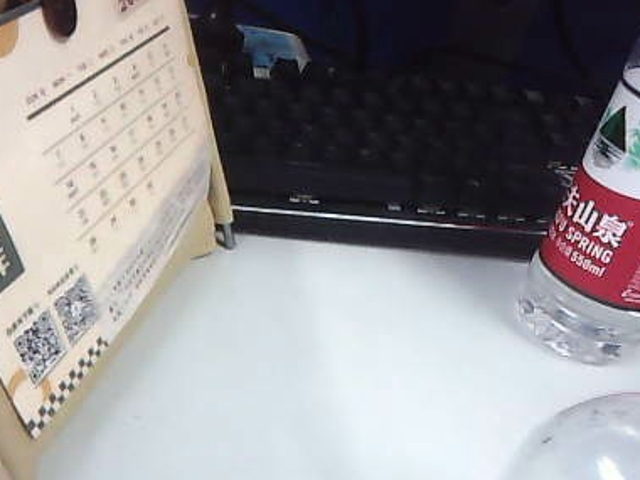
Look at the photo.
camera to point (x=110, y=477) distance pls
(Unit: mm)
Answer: 252
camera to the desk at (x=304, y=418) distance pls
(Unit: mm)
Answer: 296
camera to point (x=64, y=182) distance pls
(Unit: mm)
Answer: 246
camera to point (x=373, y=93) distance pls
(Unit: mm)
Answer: 467
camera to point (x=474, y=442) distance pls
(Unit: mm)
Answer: 308
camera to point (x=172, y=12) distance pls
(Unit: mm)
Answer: 310
